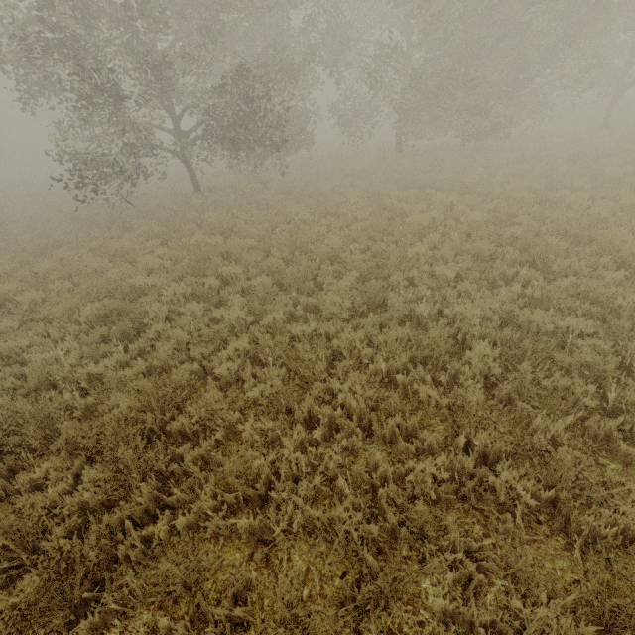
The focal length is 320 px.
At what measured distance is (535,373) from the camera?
3896mm

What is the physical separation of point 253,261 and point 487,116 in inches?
673

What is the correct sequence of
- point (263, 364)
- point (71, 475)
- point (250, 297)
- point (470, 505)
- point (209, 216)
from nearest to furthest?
point (470, 505)
point (71, 475)
point (263, 364)
point (250, 297)
point (209, 216)

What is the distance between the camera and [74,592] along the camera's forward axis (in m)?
2.67

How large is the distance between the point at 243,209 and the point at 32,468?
11677mm

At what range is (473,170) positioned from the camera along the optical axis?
14977 mm

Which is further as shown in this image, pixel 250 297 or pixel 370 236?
pixel 370 236

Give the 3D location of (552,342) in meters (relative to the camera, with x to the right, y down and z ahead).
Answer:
(3.48, 0.38, 4.71)

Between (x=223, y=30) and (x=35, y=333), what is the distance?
19187 mm

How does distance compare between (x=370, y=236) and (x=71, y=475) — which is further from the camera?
(x=370, y=236)

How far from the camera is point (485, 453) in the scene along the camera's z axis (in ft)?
11.1

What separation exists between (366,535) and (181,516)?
183cm

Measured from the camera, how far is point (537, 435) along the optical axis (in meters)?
3.33

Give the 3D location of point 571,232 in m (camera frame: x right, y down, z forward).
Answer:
(5.77, -1.93, 7.23)

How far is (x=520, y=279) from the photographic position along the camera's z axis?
6.23 metres

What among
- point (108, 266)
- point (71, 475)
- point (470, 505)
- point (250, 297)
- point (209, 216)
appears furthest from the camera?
point (209, 216)

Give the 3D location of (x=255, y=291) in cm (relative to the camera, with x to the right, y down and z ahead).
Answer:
(-141, -60, 723)

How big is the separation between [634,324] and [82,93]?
1625 centimetres

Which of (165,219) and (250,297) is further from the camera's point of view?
(165,219)

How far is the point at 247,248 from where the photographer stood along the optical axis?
942 centimetres

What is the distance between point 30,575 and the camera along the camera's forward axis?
2869mm

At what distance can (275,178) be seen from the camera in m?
20.4
